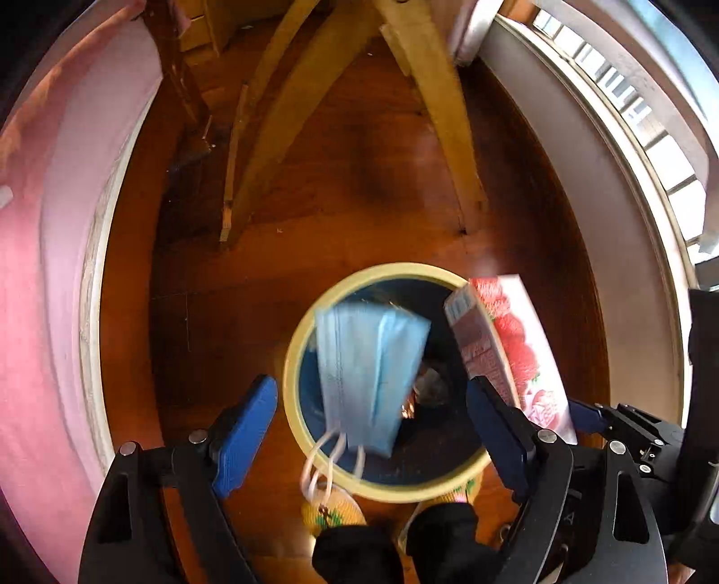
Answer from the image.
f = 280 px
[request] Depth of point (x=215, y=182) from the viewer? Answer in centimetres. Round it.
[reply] The camera is 51 centimetres from point (x=215, y=182).
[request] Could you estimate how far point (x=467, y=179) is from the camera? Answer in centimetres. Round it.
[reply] Roughly 35 centimetres from the viewpoint.
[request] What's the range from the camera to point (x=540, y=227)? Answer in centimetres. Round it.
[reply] It's roughly 59 centimetres from the lens.
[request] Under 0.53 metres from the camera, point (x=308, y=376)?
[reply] yes
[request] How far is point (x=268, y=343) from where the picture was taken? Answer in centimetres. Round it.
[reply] Around 47 centimetres.
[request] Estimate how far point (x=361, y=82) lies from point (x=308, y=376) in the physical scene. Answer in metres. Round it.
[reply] The distance is about 0.81 metres.
